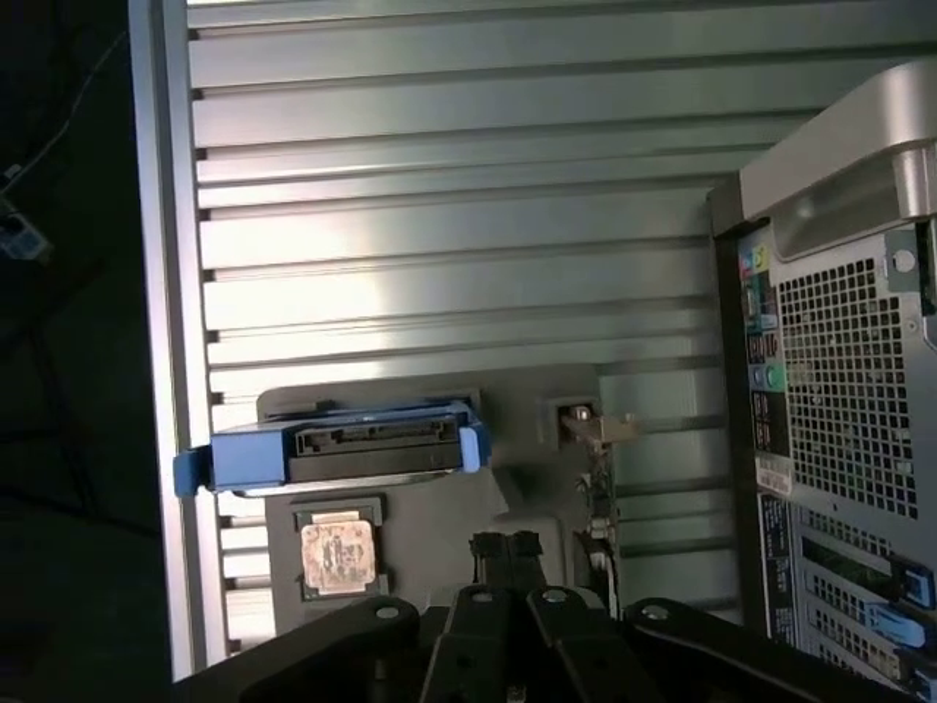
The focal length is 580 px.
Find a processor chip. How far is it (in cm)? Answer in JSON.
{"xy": [340, 564], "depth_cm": 34.9}
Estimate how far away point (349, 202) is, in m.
0.375
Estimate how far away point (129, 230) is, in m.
1.192
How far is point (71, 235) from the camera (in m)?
1.194
